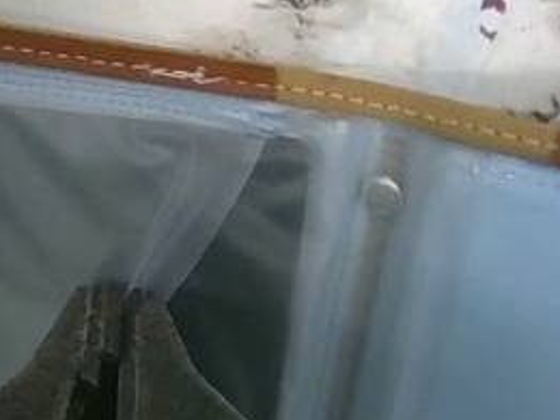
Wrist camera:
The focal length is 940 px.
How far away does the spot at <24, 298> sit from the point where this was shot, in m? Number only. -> 0.154
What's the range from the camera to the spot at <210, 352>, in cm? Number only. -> 15.2
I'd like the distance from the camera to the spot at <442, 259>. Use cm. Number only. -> 14.6
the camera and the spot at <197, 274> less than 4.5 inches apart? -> No.
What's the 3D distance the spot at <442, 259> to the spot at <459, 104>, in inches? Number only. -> 0.9
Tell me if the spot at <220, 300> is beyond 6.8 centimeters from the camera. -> Yes.
